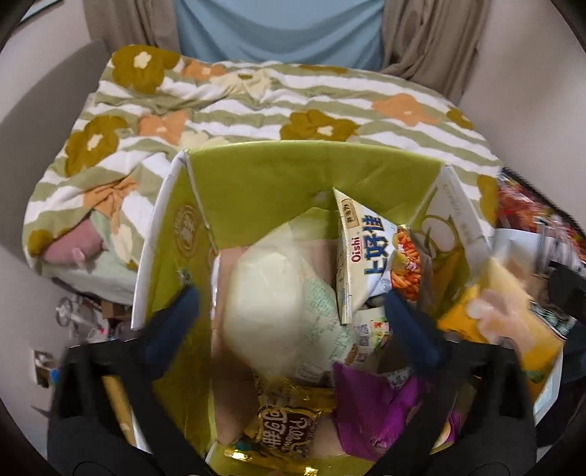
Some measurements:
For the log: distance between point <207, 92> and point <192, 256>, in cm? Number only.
73.9
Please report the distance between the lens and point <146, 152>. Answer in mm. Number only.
480
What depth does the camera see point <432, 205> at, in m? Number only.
0.204
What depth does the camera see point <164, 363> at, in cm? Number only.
7.0
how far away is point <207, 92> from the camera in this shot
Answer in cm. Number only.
64.4
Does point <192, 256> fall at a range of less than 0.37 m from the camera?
Yes.
